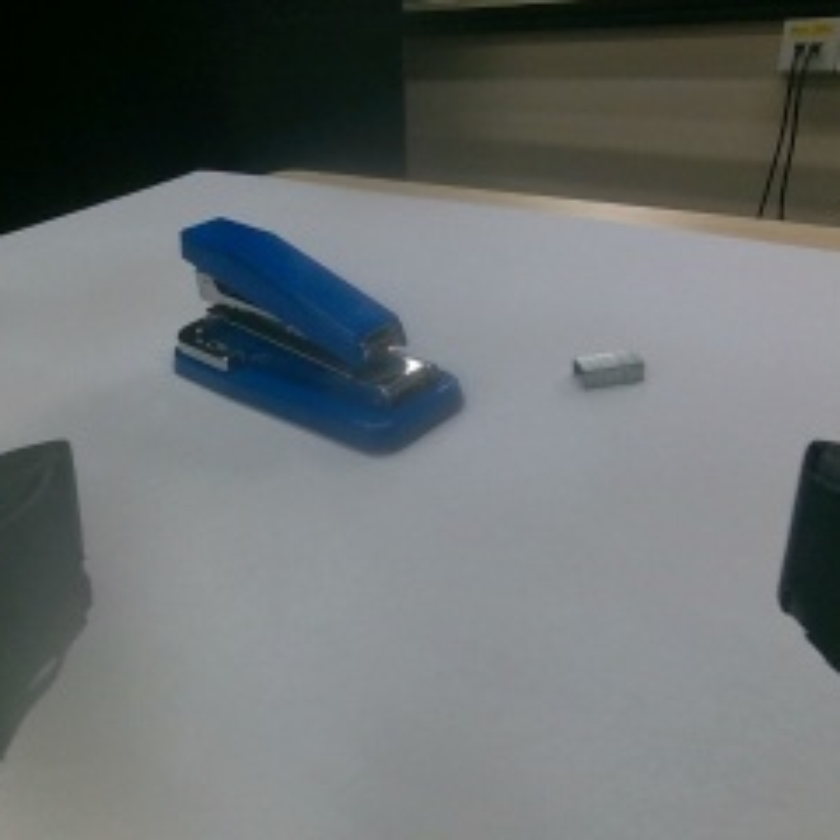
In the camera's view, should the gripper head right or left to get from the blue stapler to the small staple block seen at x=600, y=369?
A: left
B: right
B: right
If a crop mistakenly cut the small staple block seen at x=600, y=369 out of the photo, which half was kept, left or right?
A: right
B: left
B: left
